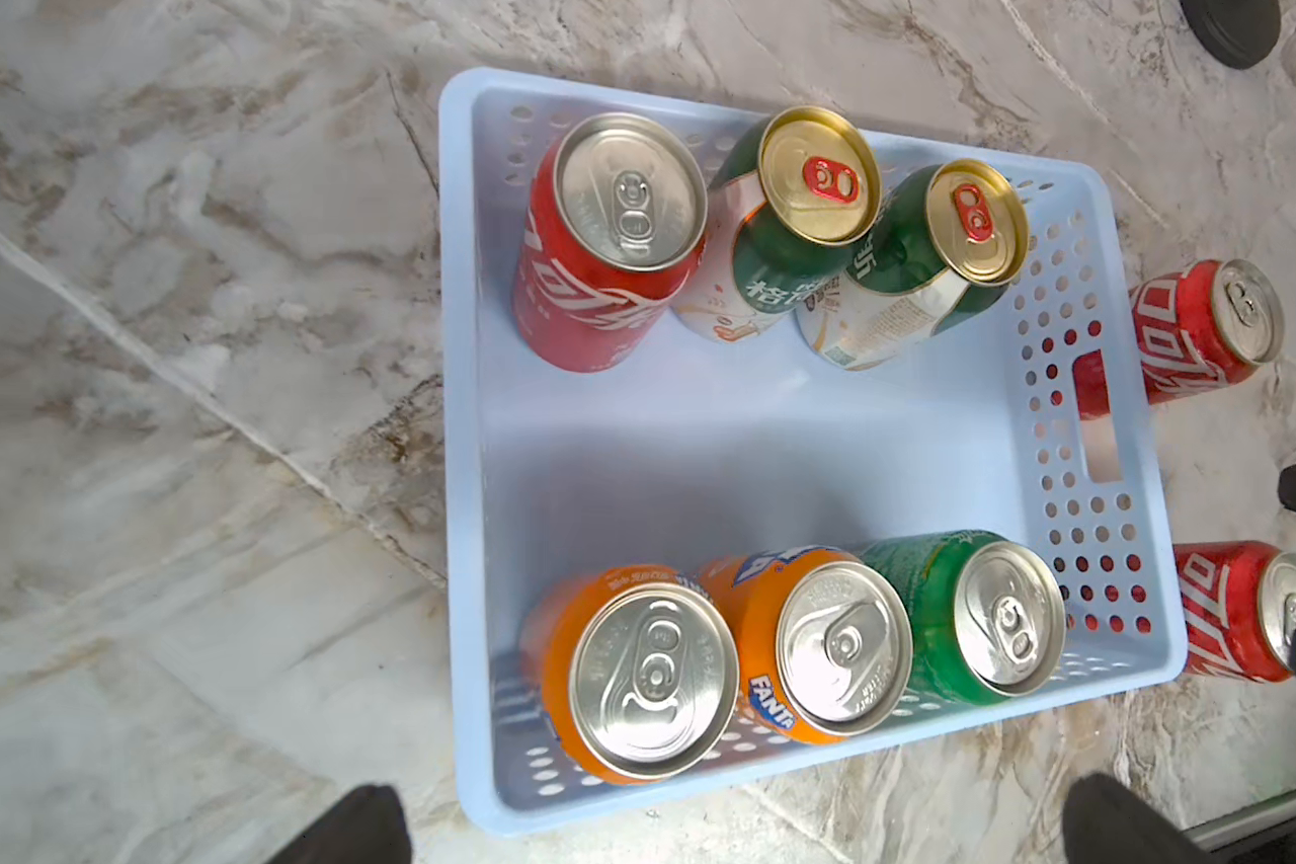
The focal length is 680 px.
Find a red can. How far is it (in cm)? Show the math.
Pixel: (619, 207)
Endpoints: (525, 229), (699, 258)
Size in the image = √((699 - 525)² + (258 - 229)²) = 176 px
Physical size ≈ 6.1 cm
Distance = focal length × physical size / size in the image = 680 × 6.1 / 176 = 23.6 cm
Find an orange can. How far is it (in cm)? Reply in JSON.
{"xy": [815, 612], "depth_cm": 23.0}
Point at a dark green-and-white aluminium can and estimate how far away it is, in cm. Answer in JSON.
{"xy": [937, 261], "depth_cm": 27.6}
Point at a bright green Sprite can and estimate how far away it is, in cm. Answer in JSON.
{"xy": [977, 586], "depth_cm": 25.8}
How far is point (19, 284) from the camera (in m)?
0.26
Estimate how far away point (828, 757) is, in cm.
25.6
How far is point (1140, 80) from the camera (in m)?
0.53
